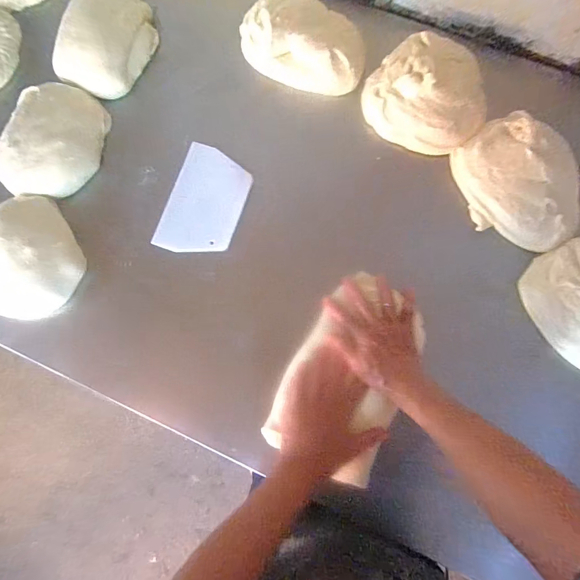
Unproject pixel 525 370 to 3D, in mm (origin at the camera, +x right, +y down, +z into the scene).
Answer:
(397, 139, 582)

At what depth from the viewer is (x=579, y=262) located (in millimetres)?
498

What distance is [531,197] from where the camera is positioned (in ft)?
1.691

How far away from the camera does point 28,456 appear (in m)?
1.267

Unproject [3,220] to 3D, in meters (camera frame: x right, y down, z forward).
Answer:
(-0.443, -0.105, 0.510)

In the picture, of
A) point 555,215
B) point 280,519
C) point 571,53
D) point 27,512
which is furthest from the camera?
point 27,512

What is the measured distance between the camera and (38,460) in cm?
127.8

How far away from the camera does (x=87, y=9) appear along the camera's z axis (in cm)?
56.8

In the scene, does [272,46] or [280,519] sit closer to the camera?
[280,519]

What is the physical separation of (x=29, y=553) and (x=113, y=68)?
5.942 feet

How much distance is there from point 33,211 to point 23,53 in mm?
324

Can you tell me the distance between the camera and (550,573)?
0.918ft

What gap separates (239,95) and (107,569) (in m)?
1.789

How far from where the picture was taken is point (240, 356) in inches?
27.02

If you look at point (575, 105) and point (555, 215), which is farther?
point (575, 105)

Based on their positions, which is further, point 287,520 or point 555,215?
point 555,215

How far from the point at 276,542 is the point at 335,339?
265 mm

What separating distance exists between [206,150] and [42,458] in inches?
56.74

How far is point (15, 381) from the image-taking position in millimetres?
1244

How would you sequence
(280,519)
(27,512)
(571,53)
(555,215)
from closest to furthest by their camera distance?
(280,519), (555,215), (571,53), (27,512)

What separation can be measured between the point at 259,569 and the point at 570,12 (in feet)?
2.784

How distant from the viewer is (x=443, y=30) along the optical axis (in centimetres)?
60.9

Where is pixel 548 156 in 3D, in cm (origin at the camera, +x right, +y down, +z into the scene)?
(37.5, -19.3, 51.7)
